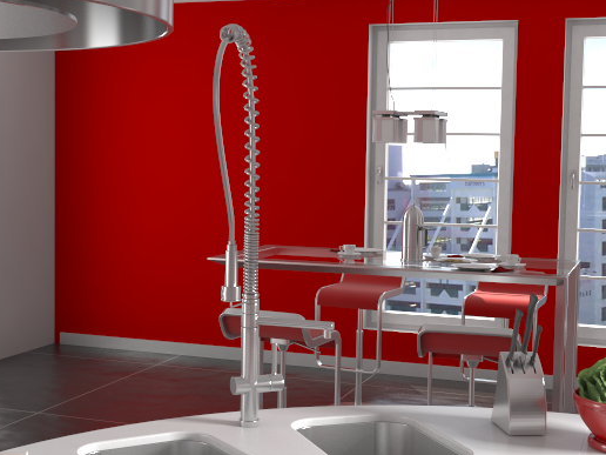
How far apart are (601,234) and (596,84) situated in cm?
98

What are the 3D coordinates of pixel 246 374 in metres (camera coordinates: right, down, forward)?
(-0.13, 0.34, 2.43)

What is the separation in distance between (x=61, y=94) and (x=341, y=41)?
2267mm

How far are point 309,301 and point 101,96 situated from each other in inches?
87.8

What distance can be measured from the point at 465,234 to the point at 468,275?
2.47 m

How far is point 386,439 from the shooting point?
2.59m

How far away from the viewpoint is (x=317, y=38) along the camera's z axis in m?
7.27

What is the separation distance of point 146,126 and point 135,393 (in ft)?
7.16

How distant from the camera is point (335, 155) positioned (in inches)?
286

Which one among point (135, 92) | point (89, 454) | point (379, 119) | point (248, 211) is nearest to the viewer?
point (89, 454)

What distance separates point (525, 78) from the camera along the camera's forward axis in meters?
6.82

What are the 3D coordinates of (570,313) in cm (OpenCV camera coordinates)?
(133, 43, 524)

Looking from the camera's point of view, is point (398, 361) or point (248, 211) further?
point (398, 361)

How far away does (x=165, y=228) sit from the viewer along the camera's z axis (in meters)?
7.74

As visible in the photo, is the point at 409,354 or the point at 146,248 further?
the point at 146,248

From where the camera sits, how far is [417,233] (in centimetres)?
509

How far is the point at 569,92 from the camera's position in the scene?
270 inches

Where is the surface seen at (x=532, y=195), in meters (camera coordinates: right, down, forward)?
(1.50, -0.21, 6.86)

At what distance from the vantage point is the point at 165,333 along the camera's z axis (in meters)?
7.80

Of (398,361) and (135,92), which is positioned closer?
(398,361)

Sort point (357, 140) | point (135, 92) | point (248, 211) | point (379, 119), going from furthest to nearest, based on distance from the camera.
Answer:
point (135, 92) > point (357, 140) > point (379, 119) > point (248, 211)

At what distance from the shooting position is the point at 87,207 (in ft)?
26.1

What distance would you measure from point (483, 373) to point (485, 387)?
0.14 m
